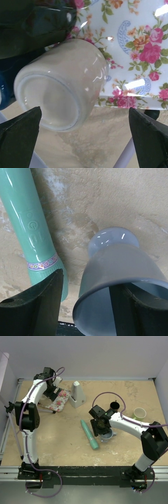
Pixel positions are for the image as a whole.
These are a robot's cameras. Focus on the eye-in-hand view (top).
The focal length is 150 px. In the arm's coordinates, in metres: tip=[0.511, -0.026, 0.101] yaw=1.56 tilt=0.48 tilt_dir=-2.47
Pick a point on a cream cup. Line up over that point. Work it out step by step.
Cream cup: pixel (61, 91)
Spot straight below the gripper: (84, 109)
Gap right in the image ≈ -0.019 m
Gap up in the image ≈ 0.023 m
Image right, in the arm's axes = (cos(yaw), sin(yaw)) = (cos(1.56), sin(1.56)) = (0.011, 1.000)
Image up, in the arm's axes = (-sin(yaw), cos(yaw)) = (-1.000, 0.011)
Move = gap right × image right + gap up × image up = -0.019 × (0.011, 1.000) + 0.023 × (-1.000, 0.011) = (-0.023, -0.019) m
New position = tip + move = (0.511, -0.026) + (-0.023, -0.019) = (0.488, -0.045) m
Length of the move = √((-0.023)² + (-0.019)²) = 0.030 m
Lined up before moving (within 0.02 m)? 0.030 ≥ 0.02, so no
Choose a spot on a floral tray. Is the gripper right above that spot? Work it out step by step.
Floral tray: pixel (159, 52)
Spot straight below the gripper: (84, 109)
Gap right in the image ≈ 0.067 m
Gap up in the image ≈ 0.044 m
Image right, in the arm's axes = (cos(yaw), sin(yaw)) = (cos(1.56), sin(1.56)) = (0.011, 1.000)
Image up, in the arm's axes = (-sin(yaw), cos(yaw)) = (-1.000, 0.011)
Move = gap right × image right + gap up × image up = 0.067 × (0.011, 1.000) + 0.044 × (-1.000, 0.011) = (-0.043, 0.067) m
New position = tip + move = (0.511, -0.026) + (-0.043, 0.067) = (0.468, 0.041) m
Length of the move = √((-0.043)² + 0.067²) = 0.080 m
Lined up (within 0.02 m)? 0.080 ≥ 0.02, so no
